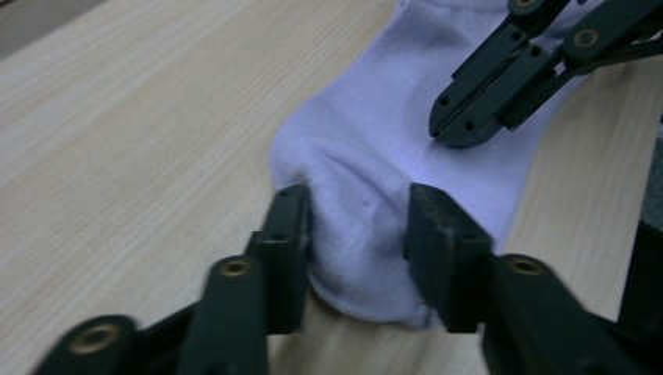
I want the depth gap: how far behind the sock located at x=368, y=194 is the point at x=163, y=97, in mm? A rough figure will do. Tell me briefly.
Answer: 37 mm, approximately.
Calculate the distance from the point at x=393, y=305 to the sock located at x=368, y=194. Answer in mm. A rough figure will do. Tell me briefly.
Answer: roughly 31 mm
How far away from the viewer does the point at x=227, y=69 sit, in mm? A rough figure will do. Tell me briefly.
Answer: 146 mm or so.
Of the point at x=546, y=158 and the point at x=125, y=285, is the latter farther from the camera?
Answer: No
